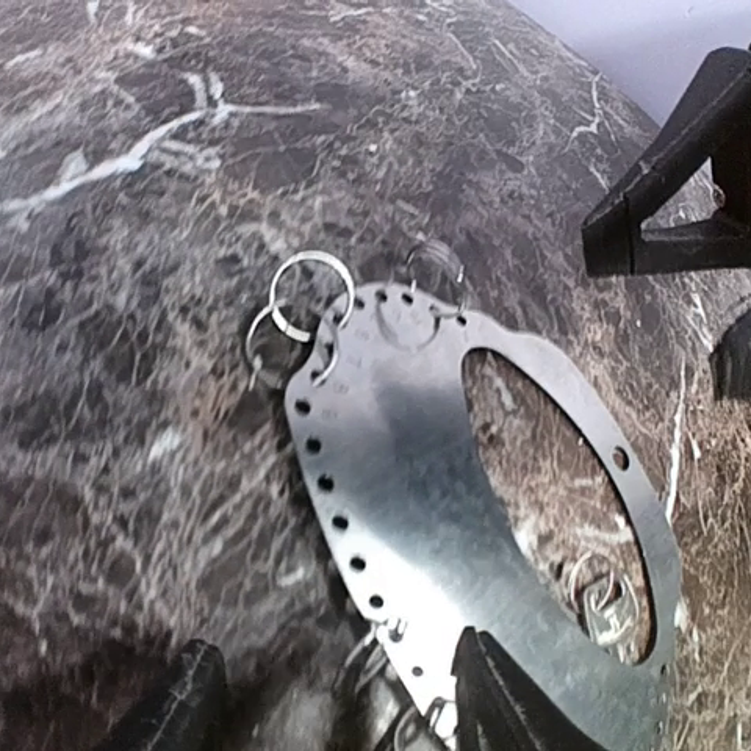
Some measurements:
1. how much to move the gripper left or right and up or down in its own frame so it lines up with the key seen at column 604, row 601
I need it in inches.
Right by 3.2 inches / down by 1.2 inches.
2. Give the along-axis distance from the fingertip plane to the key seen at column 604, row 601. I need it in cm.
Roughly 3.6 centimeters.
